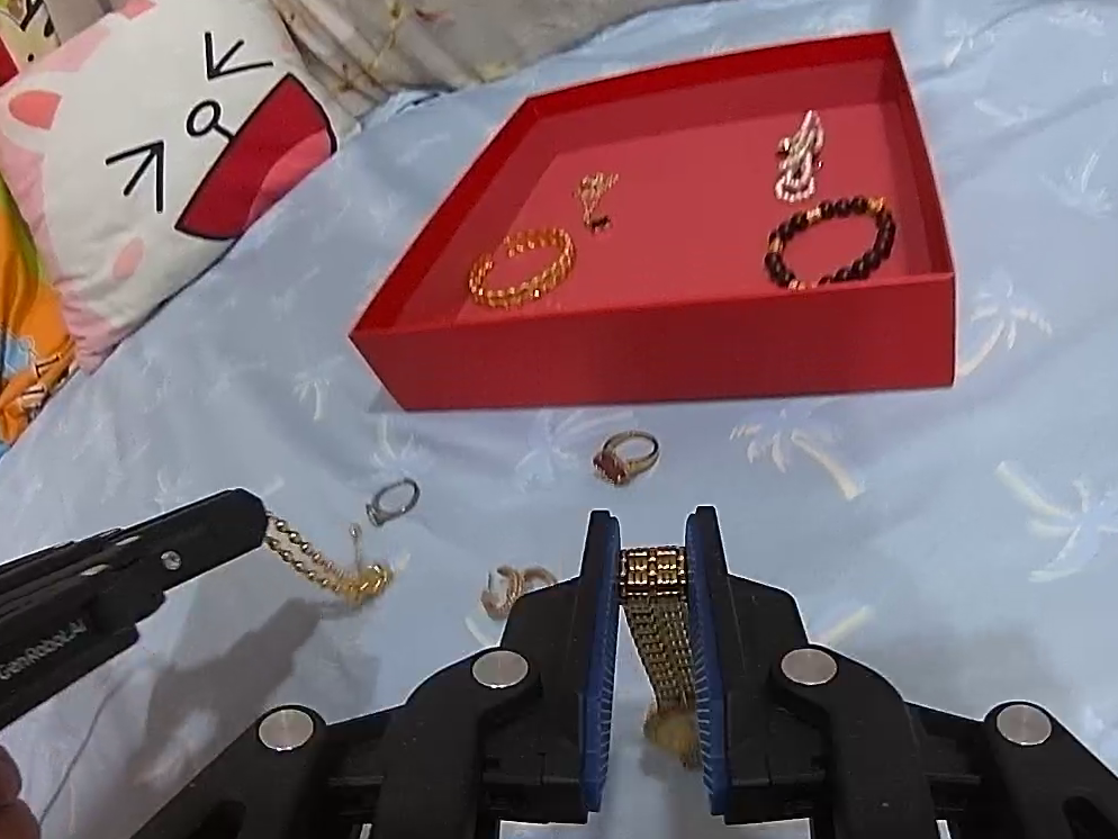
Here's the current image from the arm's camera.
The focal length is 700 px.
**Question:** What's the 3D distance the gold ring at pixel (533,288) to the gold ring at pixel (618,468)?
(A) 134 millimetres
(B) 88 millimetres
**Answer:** A

